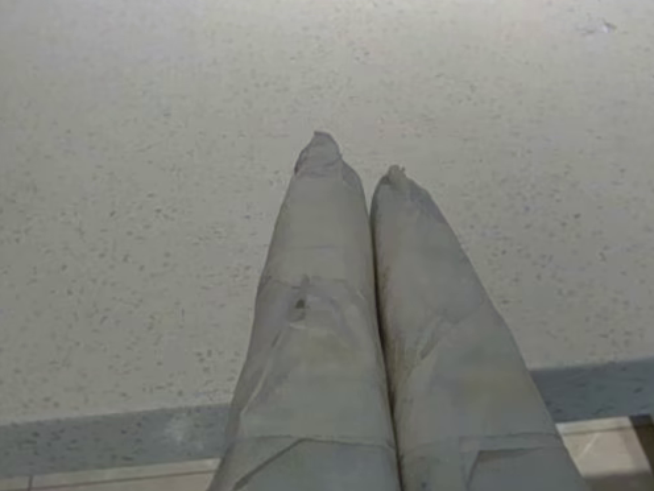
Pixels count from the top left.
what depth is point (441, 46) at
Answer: 60.1 cm.
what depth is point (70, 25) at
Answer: 67.1 cm.
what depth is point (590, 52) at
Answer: 58.1 cm.
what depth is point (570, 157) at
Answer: 49.2 cm.
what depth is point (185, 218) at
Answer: 47.1 cm.
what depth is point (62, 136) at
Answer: 54.5 cm.
